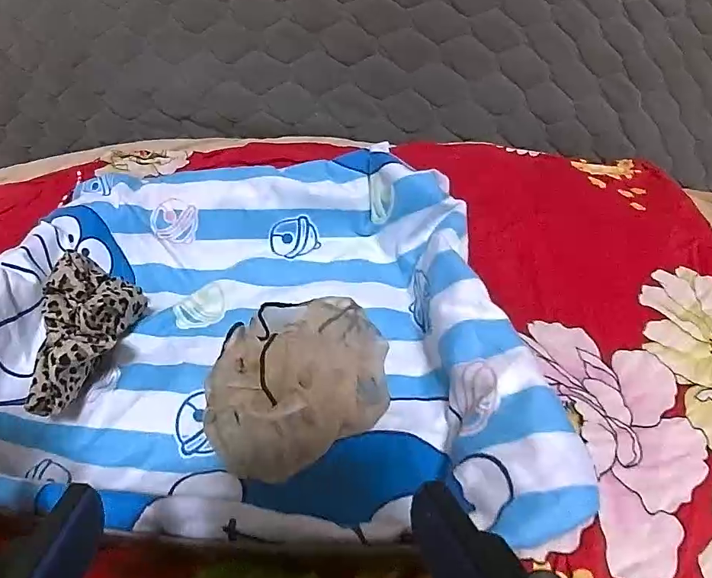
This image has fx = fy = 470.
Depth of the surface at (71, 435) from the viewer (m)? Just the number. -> 0.215
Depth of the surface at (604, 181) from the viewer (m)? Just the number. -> 0.398
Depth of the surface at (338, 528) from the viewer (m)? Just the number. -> 0.158
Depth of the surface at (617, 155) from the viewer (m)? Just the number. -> 0.521
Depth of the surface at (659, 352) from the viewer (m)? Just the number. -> 0.254
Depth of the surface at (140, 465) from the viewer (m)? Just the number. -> 0.206
